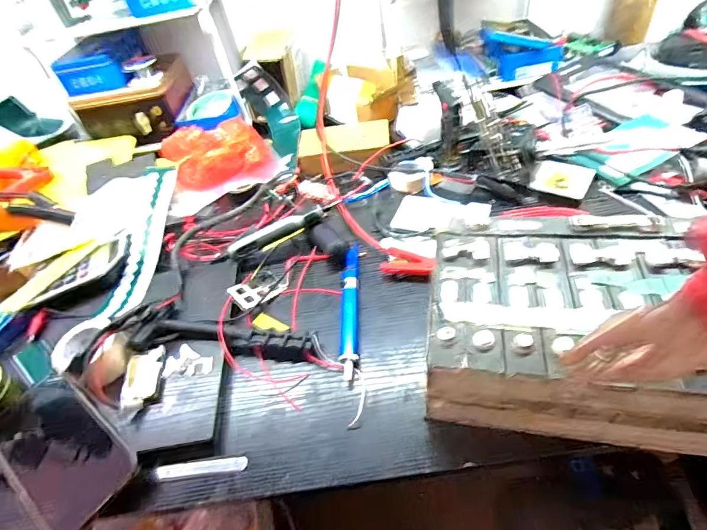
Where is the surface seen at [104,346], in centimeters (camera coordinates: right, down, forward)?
(-25.1, 8.3, 40.0)

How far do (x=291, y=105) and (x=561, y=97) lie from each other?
0.466m

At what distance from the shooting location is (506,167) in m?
0.592

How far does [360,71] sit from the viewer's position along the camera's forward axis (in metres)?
0.801

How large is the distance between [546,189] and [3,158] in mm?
843

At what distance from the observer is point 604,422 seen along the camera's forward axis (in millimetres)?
311

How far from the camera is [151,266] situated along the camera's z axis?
1.819 ft

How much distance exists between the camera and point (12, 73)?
0.820 m

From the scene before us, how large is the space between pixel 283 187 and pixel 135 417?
1.258ft

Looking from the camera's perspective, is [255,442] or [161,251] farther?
[161,251]

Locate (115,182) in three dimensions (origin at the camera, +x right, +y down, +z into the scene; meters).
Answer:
(-0.347, -0.121, 0.579)

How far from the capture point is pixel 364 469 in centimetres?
34.8

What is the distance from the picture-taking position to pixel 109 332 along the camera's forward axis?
0.416 m

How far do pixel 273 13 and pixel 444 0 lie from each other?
1.134ft

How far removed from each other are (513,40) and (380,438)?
2.260 ft

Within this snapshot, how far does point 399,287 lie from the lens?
48.5 centimetres

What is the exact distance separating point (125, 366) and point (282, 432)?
7.49 inches

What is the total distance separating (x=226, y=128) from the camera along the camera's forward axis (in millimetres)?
644

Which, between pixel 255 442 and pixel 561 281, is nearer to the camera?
pixel 561 281

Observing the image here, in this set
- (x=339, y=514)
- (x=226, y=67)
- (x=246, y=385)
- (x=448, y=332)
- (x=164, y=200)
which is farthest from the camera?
(x=339, y=514)

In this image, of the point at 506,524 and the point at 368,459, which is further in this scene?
the point at 506,524

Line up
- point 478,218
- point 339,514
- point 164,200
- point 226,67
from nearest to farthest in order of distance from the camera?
1. point 478,218
2. point 164,200
3. point 226,67
4. point 339,514

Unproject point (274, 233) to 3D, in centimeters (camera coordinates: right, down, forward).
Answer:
(-10.5, -4.2, 52.7)
